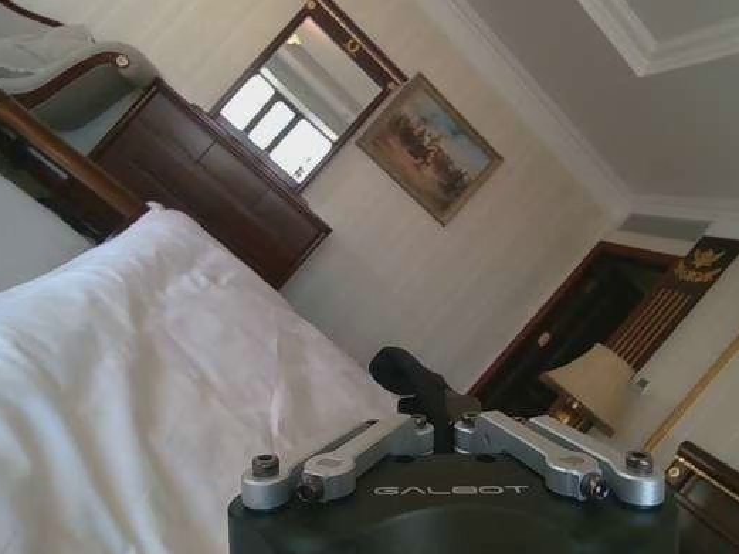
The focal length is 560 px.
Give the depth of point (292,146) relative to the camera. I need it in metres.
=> 3.38 m
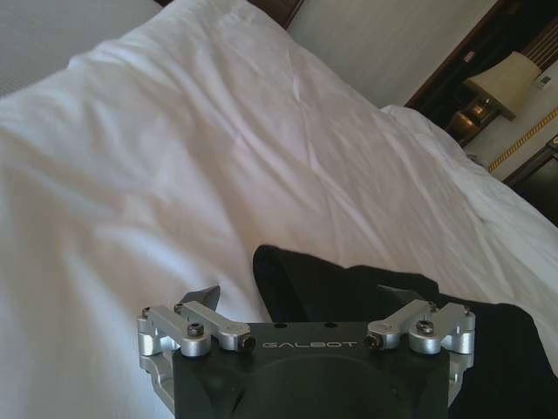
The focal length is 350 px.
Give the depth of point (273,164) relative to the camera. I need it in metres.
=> 0.40 m
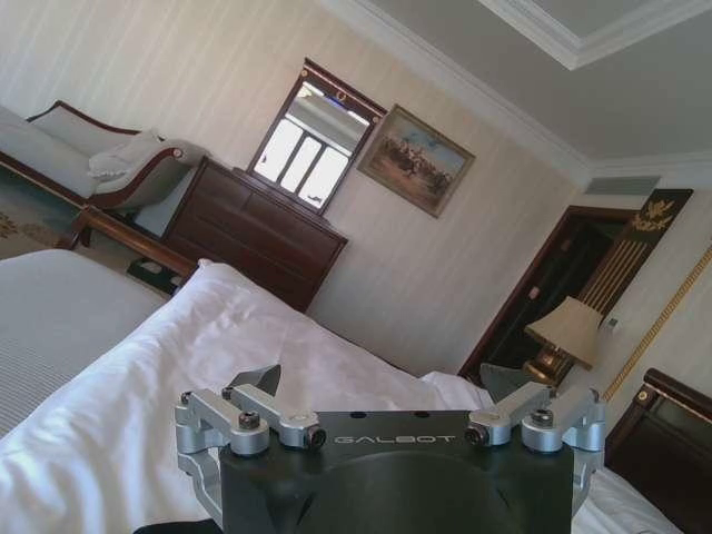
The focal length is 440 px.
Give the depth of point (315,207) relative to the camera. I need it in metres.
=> 3.53 m
